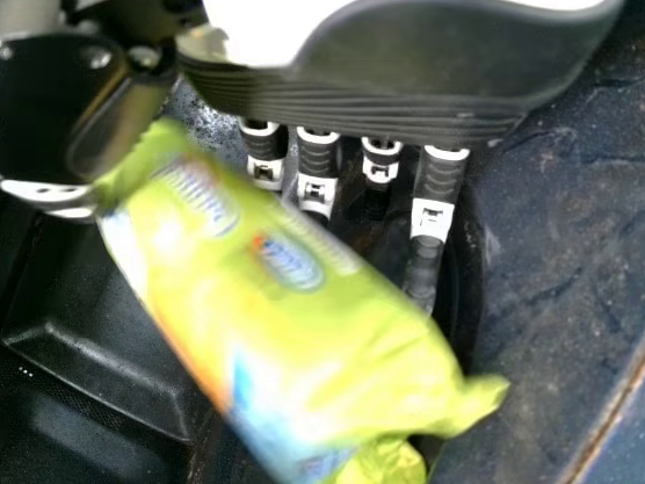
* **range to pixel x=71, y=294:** 0.33 m
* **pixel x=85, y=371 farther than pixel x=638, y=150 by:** 0.25 m
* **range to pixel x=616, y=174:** 0.08 m
